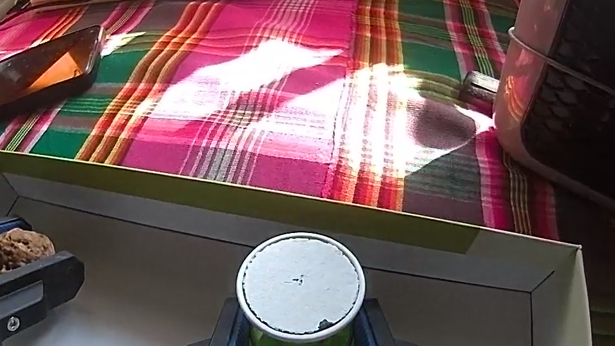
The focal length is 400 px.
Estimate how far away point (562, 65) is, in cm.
11.8
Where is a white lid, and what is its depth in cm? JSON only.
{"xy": [301, 283], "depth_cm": 10.3}
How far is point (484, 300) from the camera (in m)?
0.131
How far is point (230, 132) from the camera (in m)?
0.184
